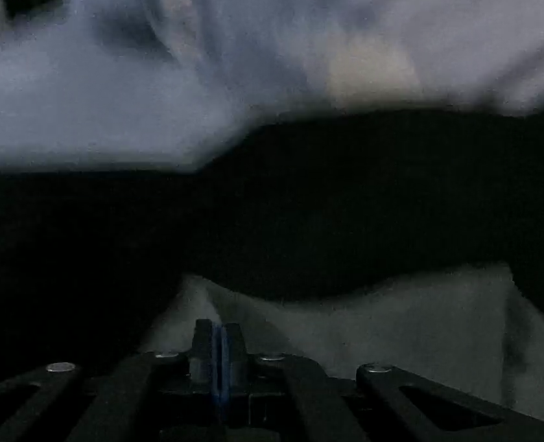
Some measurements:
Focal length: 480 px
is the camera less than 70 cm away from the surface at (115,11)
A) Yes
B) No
A
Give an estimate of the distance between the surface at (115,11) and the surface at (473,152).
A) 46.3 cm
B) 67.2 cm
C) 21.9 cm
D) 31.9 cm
A
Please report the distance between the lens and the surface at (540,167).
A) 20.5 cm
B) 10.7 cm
A
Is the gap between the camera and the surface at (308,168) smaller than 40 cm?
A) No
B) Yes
B
